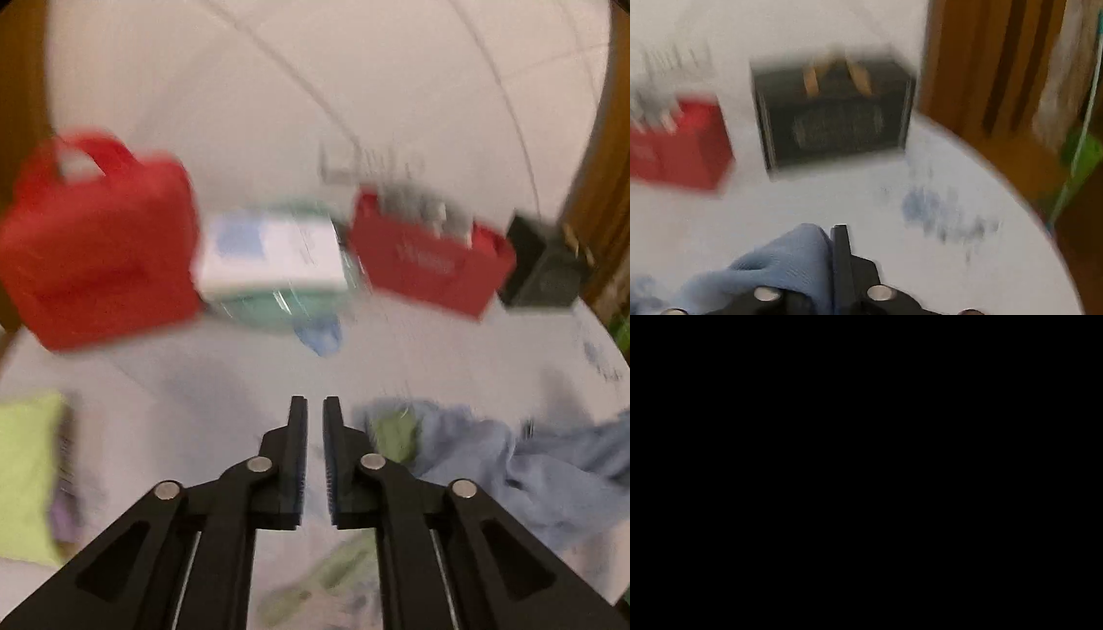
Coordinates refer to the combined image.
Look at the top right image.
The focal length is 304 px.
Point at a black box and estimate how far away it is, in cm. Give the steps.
Pixel: (835, 116)
Endpoints: (757, 120), (912, 105)
Size in pixels = √((912 − 757)² + (120 − 105)²) = 156 px
Actual size ≈ 27.6 cm
Distance = focal length × actual size / size in pixels = 304 × 27.6 / 156 = 53.8 cm
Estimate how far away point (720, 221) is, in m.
0.483
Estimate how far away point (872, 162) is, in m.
0.587
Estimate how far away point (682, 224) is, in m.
0.478
